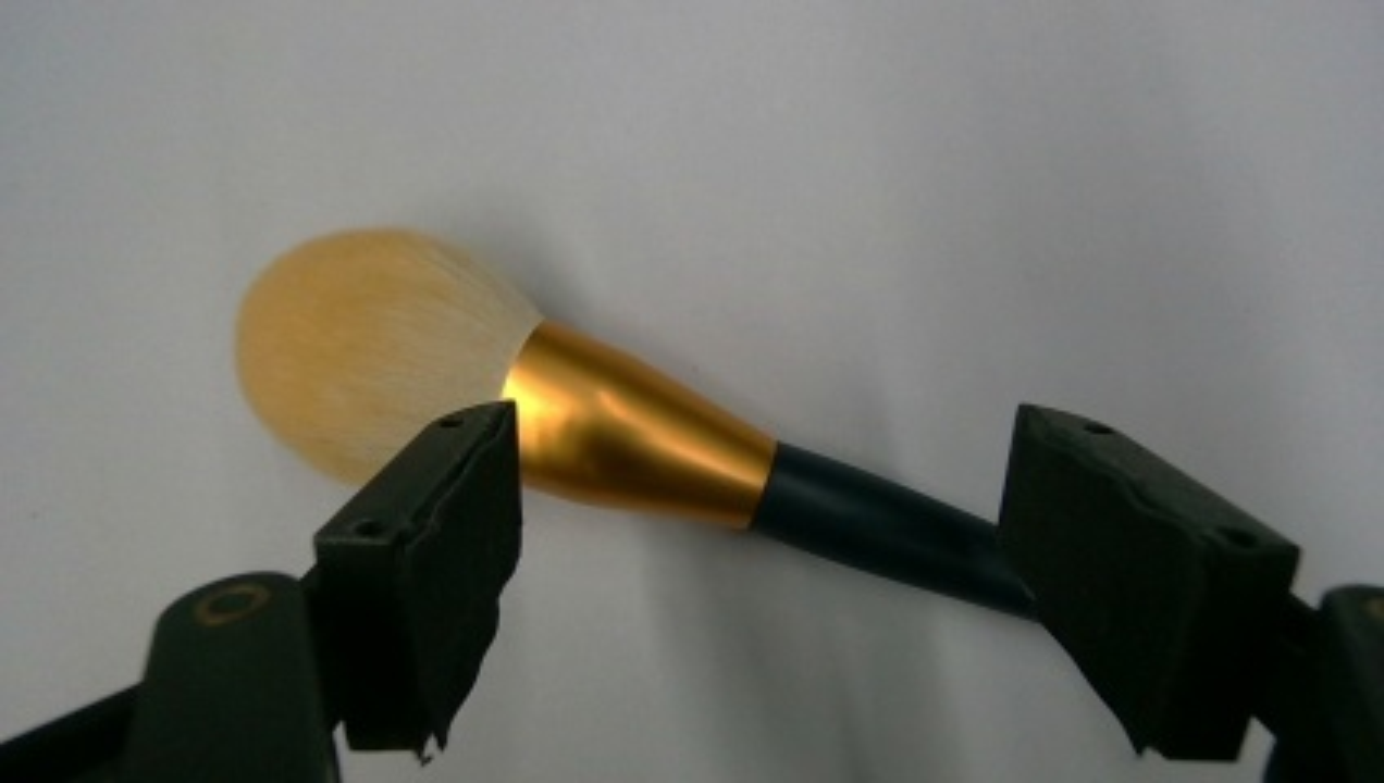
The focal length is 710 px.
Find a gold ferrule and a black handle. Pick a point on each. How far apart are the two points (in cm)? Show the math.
Gold ferrule: pixel (631, 445), depth ≈ 12.2 cm
Black handle: pixel (837, 513), depth ≈ 12.5 cm
Offset in the image plane ≈ 3.8 cm
Depth offset = 12.5 - 12.2 = 0.3 cm
Distance = √(offset in the image plane² + depth offset²) = √(3.8² + 0.3²) = 3.8 cm
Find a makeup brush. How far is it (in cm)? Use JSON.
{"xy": [386, 334], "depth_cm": 11.7}
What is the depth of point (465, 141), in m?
0.144
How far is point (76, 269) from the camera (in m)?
0.144
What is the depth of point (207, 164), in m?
0.145
